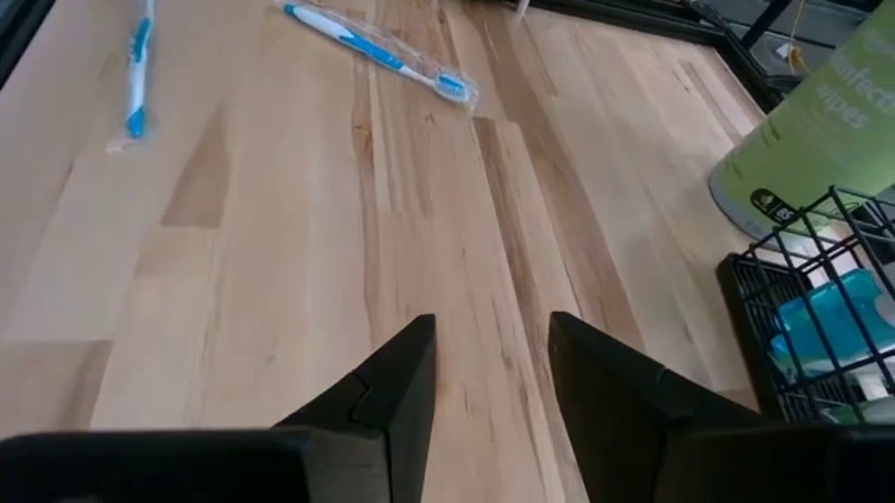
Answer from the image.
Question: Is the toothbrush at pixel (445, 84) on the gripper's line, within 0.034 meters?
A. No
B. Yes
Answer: A. No

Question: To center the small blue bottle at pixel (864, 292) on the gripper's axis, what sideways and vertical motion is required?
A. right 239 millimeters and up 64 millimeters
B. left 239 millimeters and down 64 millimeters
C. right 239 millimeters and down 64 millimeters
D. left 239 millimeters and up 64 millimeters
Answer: C. right 239 millimeters and down 64 millimeters

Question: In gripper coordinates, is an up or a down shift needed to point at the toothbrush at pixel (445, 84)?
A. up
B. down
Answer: A. up

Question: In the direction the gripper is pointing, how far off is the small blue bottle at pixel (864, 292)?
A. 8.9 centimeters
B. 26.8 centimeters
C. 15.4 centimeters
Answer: C. 15.4 centimeters

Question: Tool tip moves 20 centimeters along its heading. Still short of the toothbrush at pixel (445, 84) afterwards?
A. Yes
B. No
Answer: A. Yes

